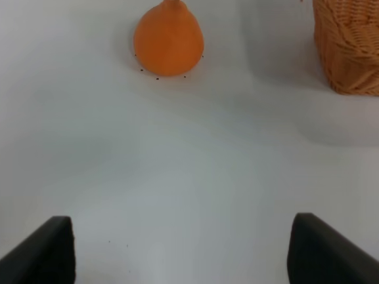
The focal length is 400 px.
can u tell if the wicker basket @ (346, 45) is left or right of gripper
I'd say right.
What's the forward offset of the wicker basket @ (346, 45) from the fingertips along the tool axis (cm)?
27.2 cm more.
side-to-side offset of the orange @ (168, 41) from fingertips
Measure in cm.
Roughly 0.5 cm to the left.
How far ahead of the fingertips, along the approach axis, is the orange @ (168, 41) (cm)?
Approximately 35.3 cm.
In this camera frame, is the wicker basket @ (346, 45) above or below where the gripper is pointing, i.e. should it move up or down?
Direction: up.
